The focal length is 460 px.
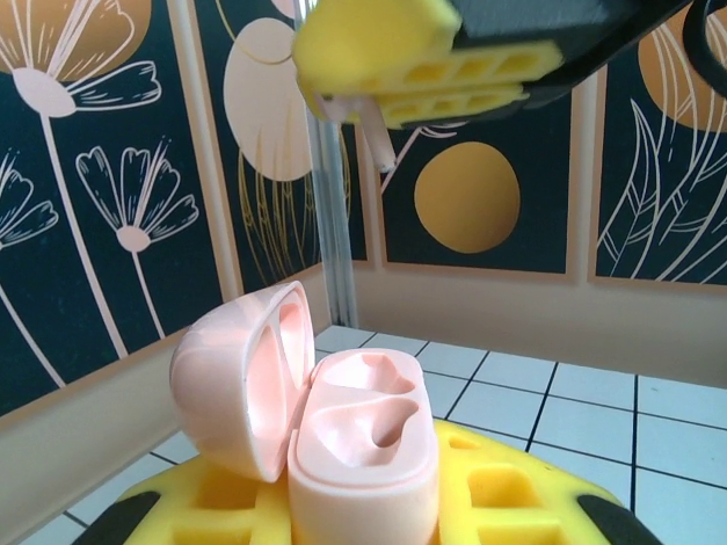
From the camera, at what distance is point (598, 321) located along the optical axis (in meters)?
0.69

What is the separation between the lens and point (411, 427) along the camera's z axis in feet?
0.22

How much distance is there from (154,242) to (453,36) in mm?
553

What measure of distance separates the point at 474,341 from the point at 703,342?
0.33 m

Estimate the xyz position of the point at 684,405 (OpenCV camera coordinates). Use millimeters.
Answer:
(385, 159, 543)

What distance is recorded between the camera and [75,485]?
1.634 ft

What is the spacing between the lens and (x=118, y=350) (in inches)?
21.26

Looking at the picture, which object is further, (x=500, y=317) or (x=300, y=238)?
(x=300, y=238)

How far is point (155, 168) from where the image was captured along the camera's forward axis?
567 mm

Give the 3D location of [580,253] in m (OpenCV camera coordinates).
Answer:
(0.323, -0.028, 0.681)

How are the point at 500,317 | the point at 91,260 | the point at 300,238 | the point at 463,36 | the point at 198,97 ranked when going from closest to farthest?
the point at 463,36 < the point at 91,260 < the point at 198,97 < the point at 500,317 < the point at 300,238

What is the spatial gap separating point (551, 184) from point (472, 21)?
63.8cm

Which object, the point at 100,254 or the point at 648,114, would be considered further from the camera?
the point at 648,114

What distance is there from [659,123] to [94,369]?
0.75 metres

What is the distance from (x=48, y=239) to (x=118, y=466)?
275mm

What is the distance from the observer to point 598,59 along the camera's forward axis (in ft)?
0.44

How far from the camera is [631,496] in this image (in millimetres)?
423

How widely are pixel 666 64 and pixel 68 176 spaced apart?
0.71 metres

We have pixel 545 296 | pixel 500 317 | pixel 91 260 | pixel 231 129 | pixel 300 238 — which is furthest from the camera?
pixel 300 238

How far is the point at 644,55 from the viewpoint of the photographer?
1.888 feet

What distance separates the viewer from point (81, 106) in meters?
0.49

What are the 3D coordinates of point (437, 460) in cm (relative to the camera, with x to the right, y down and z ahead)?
(1.0, 2.5, 6.1)

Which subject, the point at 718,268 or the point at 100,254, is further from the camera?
the point at 718,268
